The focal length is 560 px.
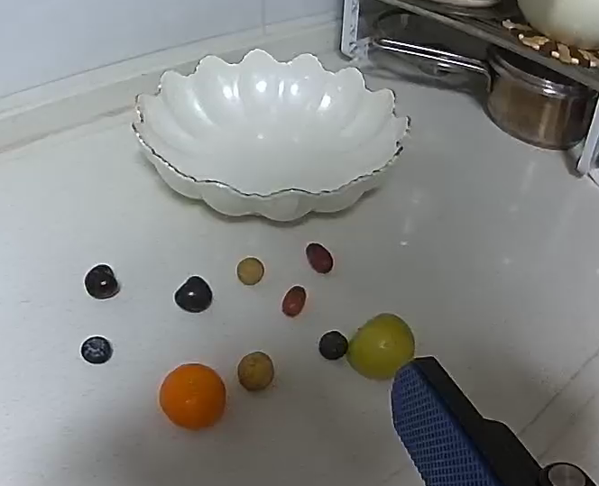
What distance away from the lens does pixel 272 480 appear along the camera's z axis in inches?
13.36

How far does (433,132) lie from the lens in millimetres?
675

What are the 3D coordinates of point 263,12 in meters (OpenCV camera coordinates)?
(-0.040, -0.324, 0.737)

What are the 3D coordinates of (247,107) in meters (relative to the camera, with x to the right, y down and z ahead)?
(-0.059, -0.159, 0.640)

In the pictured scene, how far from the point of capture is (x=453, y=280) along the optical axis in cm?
48.6

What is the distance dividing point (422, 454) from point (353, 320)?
0.34m

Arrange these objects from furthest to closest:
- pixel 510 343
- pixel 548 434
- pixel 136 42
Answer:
pixel 136 42 > pixel 510 343 > pixel 548 434

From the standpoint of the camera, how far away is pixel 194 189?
480 millimetres

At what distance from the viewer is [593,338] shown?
1.457 ft

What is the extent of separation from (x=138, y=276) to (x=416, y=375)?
0.39m

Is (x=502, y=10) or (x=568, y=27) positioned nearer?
(x=568, y=27)

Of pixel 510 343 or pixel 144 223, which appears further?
pixel 144 223

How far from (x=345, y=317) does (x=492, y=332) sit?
12.7 cm

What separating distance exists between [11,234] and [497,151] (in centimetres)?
56.1

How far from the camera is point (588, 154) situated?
59.1 centimetres

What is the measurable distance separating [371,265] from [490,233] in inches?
5.56

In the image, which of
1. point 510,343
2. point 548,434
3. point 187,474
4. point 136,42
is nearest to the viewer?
point 187,474

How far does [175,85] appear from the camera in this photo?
1.967 feet

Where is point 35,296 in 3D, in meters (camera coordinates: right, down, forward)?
(-0.221, 0.048, 0.432)

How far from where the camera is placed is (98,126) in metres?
0.64

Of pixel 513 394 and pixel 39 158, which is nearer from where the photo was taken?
pixel 513 394

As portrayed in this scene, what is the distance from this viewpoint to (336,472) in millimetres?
347

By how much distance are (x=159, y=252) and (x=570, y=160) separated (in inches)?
20.56
